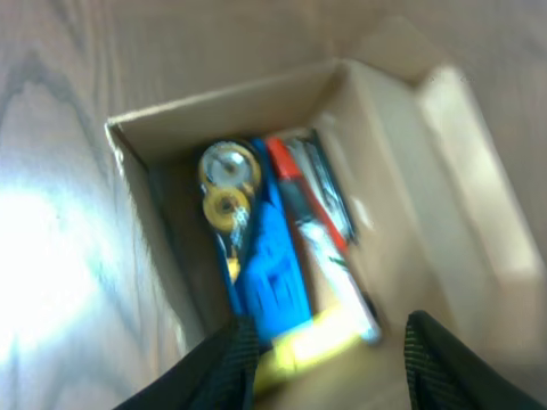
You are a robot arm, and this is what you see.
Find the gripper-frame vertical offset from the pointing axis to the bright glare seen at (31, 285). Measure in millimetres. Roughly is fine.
Shift 78 millimetres down.
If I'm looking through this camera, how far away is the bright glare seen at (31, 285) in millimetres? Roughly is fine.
241 millimetres or so.
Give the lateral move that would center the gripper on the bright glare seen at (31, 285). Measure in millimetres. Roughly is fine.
Should be 196 millimetres left.
